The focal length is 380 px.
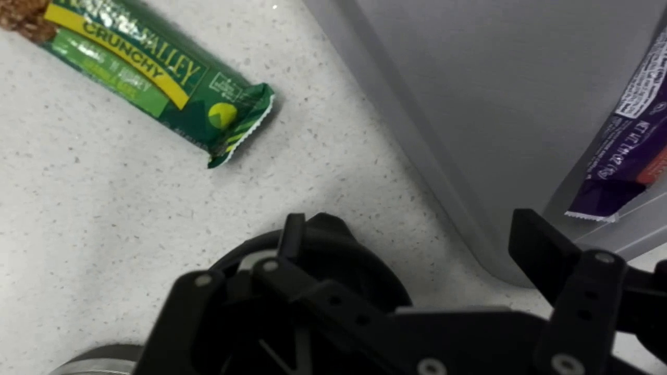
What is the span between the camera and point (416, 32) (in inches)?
7.49

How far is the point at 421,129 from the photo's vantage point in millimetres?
203

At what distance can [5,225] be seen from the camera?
233 millimetres

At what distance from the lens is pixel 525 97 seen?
20.5cm

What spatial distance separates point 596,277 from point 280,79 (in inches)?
6.38

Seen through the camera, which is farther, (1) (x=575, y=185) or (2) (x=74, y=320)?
(2) (x=74, y=320)

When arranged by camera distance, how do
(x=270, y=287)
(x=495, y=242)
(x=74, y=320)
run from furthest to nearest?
(x=74, y=320)
(x=495, y=242)
(x=270, y=287)

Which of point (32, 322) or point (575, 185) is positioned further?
point (32, 322)

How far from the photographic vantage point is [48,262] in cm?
24.5

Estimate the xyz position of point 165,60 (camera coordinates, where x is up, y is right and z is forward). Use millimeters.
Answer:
(56, -78, 174)

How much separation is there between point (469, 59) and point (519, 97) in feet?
0.12

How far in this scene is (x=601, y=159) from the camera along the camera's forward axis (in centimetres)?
20.0

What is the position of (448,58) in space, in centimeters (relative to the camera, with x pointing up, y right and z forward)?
(6.4, 5.7, 19.6)

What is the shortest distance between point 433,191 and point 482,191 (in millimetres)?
39

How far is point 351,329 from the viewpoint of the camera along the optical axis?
3.14 inches

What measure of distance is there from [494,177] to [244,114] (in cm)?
14.7

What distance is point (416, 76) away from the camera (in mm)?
199

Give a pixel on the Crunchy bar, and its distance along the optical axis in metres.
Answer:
(137, 67), 0.175 metres
